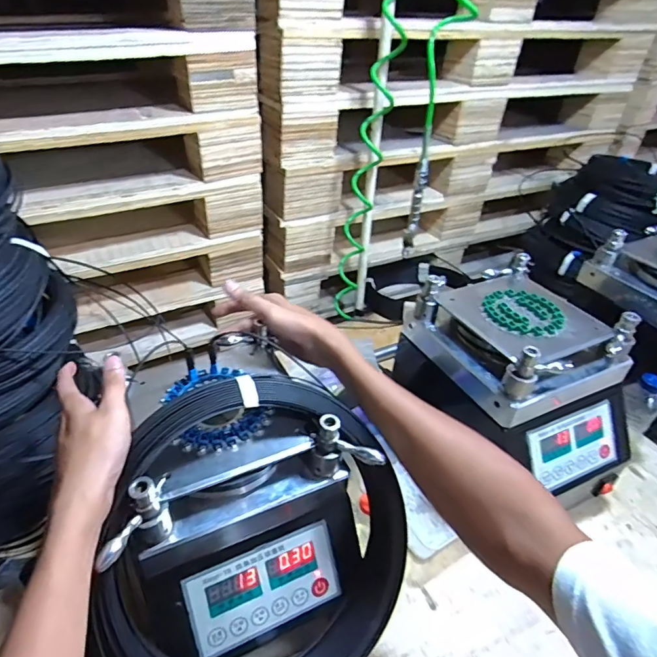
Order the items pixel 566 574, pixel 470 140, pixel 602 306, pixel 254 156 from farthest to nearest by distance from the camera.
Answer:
pixel 470 140 → pixel 602 306 → pixel 254 156 → pixel 566 574

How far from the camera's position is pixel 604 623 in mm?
282

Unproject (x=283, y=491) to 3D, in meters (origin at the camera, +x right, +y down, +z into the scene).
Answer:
(-0.046, 0.159, 0.439)

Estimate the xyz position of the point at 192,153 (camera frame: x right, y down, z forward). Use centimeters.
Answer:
(-26.3, -33.4, 83.1)

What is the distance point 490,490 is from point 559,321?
1.097 feet

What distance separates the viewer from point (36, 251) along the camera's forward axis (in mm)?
569

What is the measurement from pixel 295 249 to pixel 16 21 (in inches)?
31.55

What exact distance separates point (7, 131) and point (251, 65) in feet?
1.329

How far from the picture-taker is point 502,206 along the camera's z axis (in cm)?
131.0

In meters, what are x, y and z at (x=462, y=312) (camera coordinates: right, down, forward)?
(0.182, -0.023, 0.646)

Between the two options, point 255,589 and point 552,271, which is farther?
point 552,271

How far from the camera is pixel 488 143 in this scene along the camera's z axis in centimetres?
104.6

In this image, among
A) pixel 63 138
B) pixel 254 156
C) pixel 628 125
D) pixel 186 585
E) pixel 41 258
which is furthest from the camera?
pixel 628 125

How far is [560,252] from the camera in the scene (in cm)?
119.3

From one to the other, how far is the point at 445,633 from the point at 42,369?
0.611 meters

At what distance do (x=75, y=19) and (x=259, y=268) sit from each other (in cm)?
70.8

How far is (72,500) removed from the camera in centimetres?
30.7

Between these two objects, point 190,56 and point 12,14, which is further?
point 12,14

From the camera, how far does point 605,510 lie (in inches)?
28.66

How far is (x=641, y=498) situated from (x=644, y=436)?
13.7 cm

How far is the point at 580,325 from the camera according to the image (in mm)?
631

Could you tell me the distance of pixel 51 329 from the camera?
0.570 metres

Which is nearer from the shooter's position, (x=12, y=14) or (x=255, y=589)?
(x=255, y=589)
